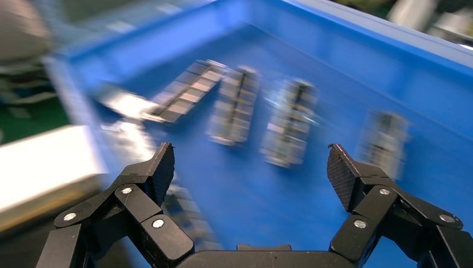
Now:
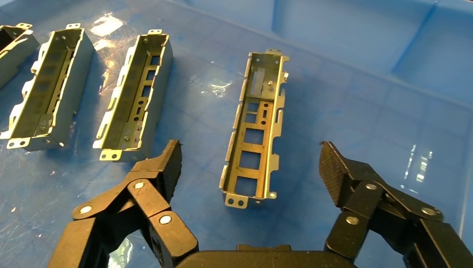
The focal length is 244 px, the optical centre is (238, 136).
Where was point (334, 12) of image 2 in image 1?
[449, 88]
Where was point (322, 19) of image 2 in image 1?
[436, 91]
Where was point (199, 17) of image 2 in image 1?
[329, 70]
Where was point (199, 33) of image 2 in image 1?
[328, 82]
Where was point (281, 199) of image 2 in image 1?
hidden
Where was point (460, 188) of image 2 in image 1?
out of view
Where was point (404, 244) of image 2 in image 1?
on the gripper
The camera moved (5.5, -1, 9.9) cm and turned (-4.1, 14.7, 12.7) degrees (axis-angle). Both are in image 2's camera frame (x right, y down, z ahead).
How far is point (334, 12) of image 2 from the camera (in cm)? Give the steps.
Same point in image 1: (449, 88)
Lens distortion: small
Corrected for the turn = (449, 88) rotated by (4.1, -14.7, -12.7) degrees = (347, 45)
Shift in y = 45 - 12 = 33 px
Pixels from centre = 45 - 136 = -91 px
Depth = (focal length · move down - pixels from centre · move ahead) / shift = (244 · (-1) - (-91) · 9.9) / 33 = (-244 - (-900.9)) / 33 = 656.9 / 33 = 19.9 cm
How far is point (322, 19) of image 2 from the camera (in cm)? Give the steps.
Same point in image 1: (436, 91)
Lens distortion: small
Corrected for the turn = (436, 91) rotated by (4.1, -14.7, -12.7) degrees = (338, 50)
Shift in y = 50 - 19 = 31 px
Pixels from centre = 50 - 136 = -86 px
Depth = (focal length · move down - pixels from centre · move ahead) / shift = (244 · (-1) - (-86) · 9.9) / 31 = (-244 - (-851.4)) / 31 = 607.4 / 31 = 19.6 cm
